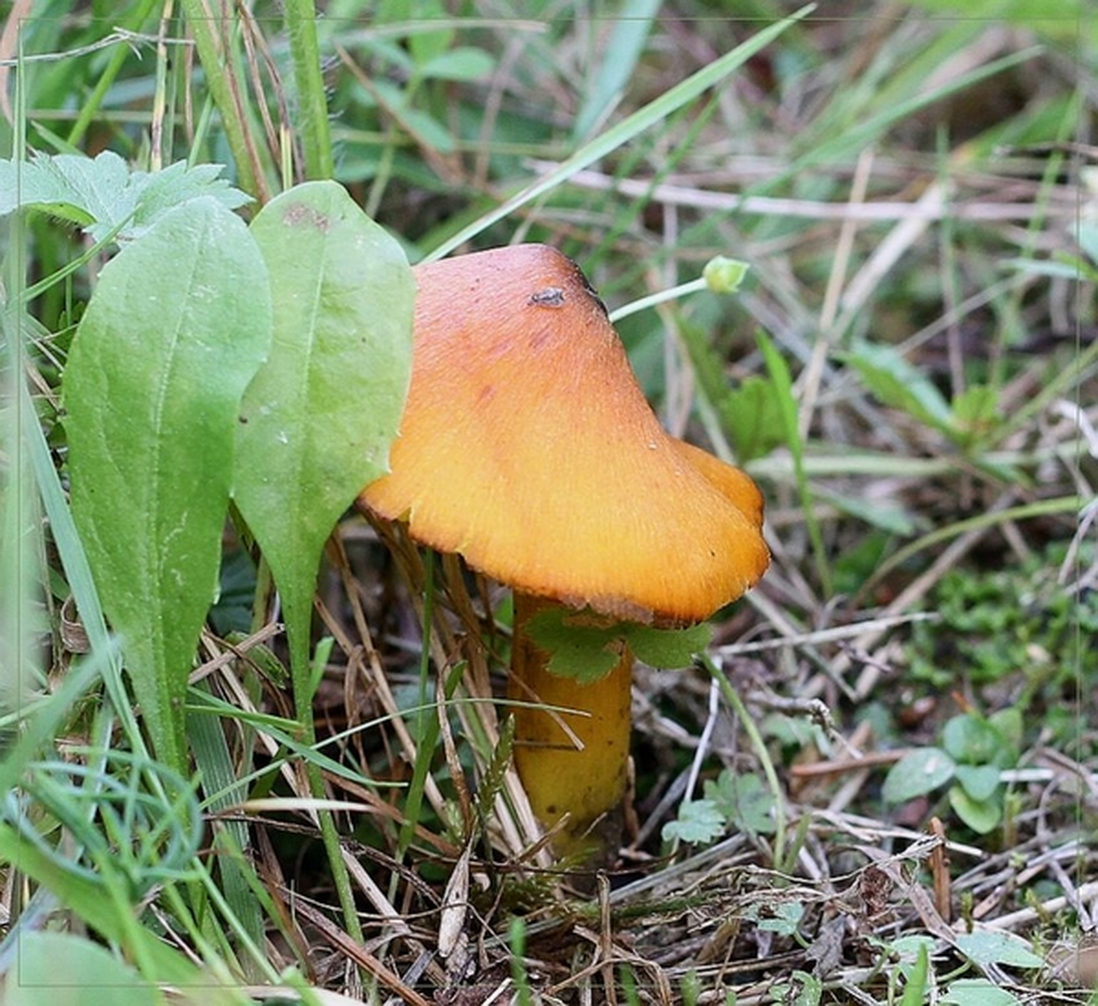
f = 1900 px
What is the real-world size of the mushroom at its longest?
2.5 inches
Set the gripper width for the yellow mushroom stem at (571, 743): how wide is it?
0.5 inches
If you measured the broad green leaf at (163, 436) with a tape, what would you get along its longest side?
2.2 inches
